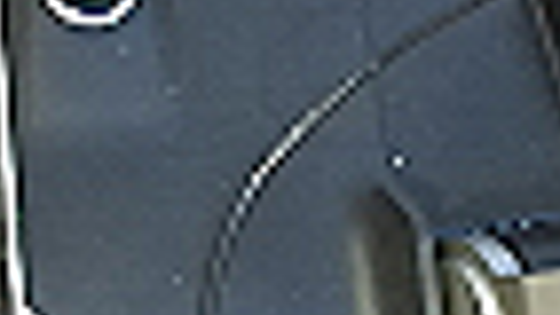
estimated 3D distance, the surface at [35, 161] to the surface at [193, 27] ... 12.7 cm
the surface at [35, 161] camera distance ... 42.7 cm
depth of the surface at [153, 106] ... 45.1 cm
the surface at [153, 106]–the surface at [185, 51] distance ... 4.3 cm
